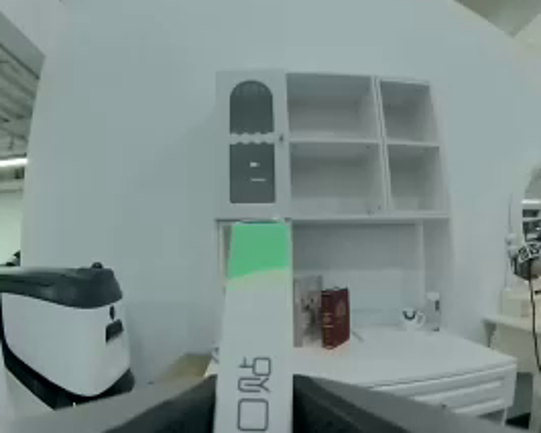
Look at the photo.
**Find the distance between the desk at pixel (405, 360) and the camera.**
Looks like 937 mm.

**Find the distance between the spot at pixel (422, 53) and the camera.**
Looks like 1647 mm.

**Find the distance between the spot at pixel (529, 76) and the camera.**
Looks like 1689 mm.

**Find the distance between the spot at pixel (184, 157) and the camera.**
Looks like 1503 mm.

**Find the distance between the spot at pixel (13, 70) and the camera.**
Looks like 1901 mm.

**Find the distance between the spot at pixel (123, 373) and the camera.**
Looks like 1059 mm.

